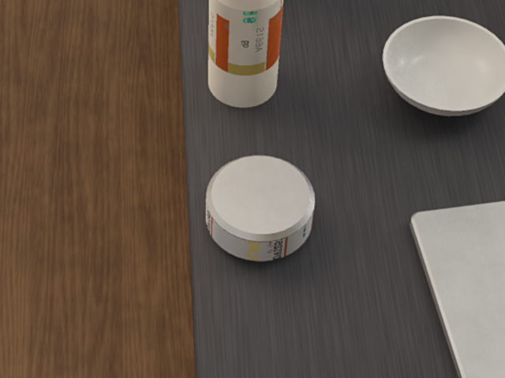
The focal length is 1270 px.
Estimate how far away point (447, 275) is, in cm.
98.0
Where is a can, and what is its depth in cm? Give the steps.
Position in the image: (259, 208)
Edge pixels: (206, 208), (313, 208)
Span in pixels = 313 − 206 = 107 px
Real span ≈ 8.3 cm
Depth = focal length × real span / span in pixels = 1270 × 8.3 / 107 = 98.5 cm
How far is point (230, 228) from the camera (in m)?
0.973
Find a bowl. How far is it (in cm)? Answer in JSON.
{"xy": [446, 65], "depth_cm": 112.8}
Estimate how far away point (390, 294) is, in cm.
98.1
